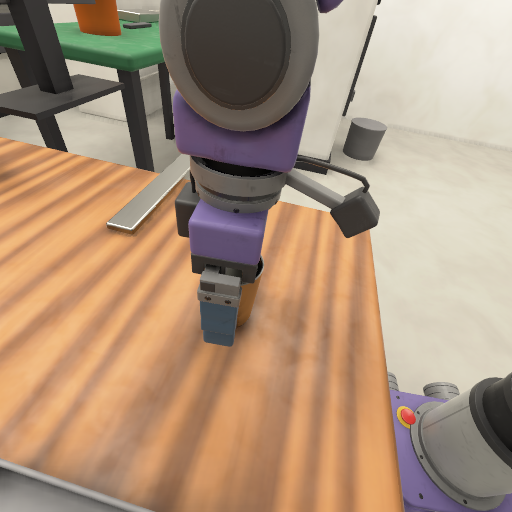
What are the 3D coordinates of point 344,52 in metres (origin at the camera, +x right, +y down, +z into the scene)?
(0.596, -1.371, 1.823)

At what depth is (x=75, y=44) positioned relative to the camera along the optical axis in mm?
1024

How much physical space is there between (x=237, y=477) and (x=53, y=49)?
1.038 metres

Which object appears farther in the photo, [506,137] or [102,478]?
[506,137]

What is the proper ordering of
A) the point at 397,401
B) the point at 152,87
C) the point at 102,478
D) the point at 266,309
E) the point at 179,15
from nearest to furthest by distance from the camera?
the point at 179,15 < the point at 102,478 < the point at 266,309 < the point at 397,401 < the point at 152,87

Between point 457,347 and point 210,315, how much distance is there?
1.488 m

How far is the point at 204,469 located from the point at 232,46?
0.938ft

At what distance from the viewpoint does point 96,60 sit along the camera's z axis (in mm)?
1036

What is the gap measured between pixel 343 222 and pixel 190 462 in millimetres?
229

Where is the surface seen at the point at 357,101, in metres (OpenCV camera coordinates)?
(1.312, -1.997, 3.497)

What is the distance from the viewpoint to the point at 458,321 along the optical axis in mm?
1380

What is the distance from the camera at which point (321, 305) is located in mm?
358

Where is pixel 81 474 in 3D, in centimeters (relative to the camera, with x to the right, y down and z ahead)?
(-13.7, 17.1, 21.2)

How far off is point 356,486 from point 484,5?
428.6cm

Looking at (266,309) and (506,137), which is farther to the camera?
(506,137)

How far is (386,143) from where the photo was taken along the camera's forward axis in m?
3.156

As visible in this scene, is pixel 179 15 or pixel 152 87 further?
pixel 152 87

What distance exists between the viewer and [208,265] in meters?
0.200

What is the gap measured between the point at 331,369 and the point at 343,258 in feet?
0.617

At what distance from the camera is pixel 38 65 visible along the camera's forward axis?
723mm

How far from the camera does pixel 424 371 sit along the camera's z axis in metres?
1.162

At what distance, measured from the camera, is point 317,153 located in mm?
2305

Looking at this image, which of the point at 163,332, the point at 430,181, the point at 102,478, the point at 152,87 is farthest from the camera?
the point at 152,87
